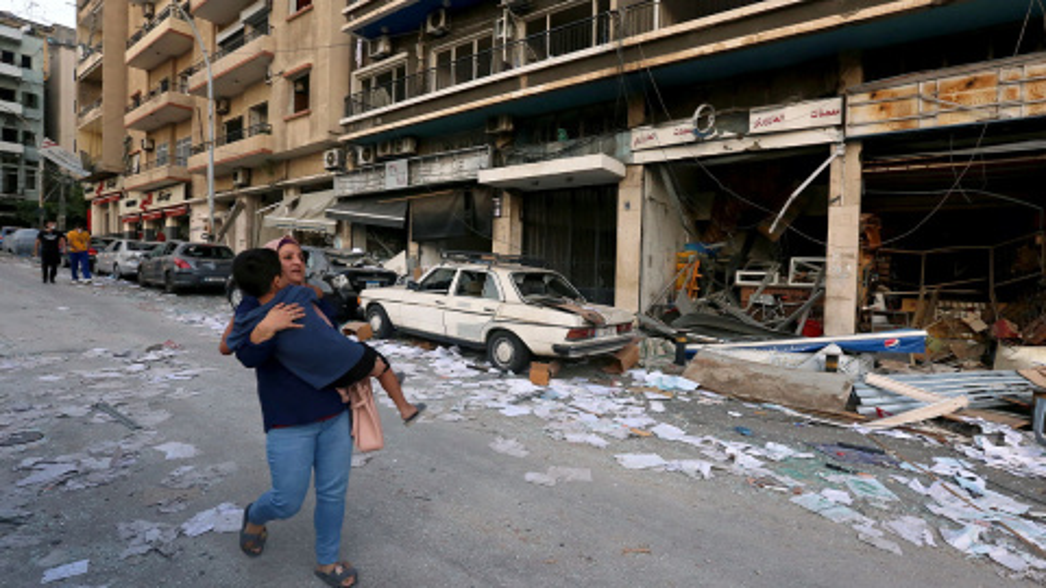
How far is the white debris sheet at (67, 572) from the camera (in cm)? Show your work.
Edges: (41, 577), (88, 565)
Real span: about 23.4 cm
Span in the image = sqrt((88 - 41)^2 + (577 - 565)^2) = 49 px
Focal length: about 530 px
Depth = focal length * real span / span in the image = 530 * 23.4 / 49 = 253.1 cm
